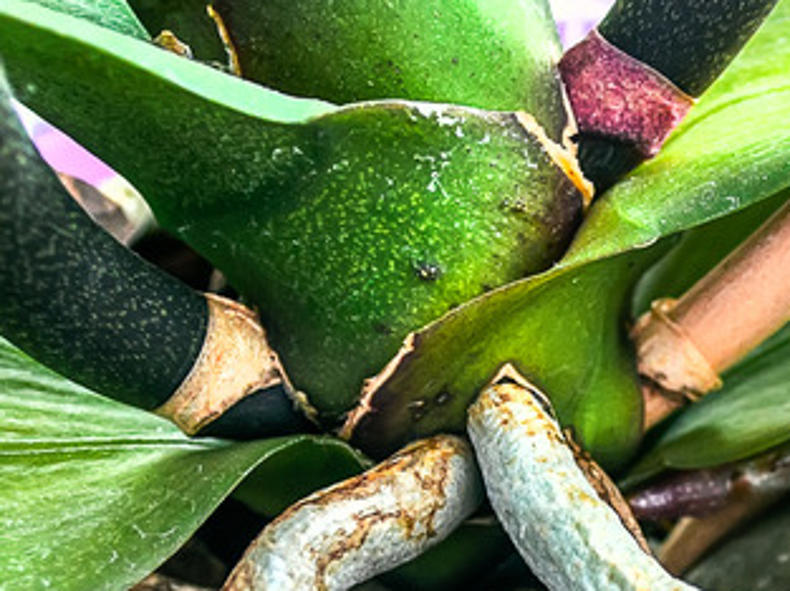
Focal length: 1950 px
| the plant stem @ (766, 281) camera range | 12.8 cm |
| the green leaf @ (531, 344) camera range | 12.2 cm |
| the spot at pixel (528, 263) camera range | 12.2 cm |
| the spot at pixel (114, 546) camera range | 11.6 cm |
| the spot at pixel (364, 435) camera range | 12.6 cm |
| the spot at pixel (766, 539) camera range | 15.3 cm |
